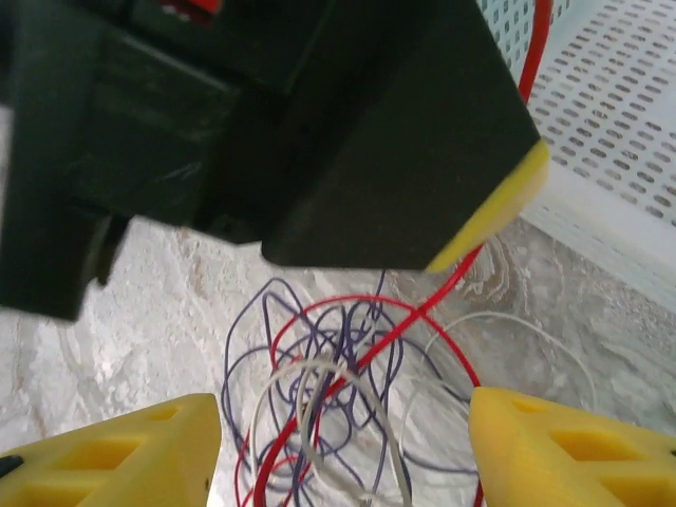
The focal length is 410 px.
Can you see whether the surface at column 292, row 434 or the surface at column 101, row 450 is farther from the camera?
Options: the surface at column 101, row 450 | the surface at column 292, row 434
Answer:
the surface at column 292, row 434
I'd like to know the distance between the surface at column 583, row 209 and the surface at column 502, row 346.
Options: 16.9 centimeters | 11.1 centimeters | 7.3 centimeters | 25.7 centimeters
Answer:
11.1 centimeters
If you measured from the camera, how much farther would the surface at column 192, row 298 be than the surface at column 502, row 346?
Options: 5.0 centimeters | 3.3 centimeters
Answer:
5.0 centimeters
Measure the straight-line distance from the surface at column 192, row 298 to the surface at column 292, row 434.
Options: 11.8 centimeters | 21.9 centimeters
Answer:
11.8 centimeters
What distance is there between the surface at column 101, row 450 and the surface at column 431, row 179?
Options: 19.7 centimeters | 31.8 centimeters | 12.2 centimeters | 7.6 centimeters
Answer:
7.6 centimeters
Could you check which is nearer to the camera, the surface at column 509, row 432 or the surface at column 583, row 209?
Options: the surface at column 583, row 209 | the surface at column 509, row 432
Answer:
the surface at column 509, row 432
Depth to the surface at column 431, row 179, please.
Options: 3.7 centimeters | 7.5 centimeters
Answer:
7.5 centimeters
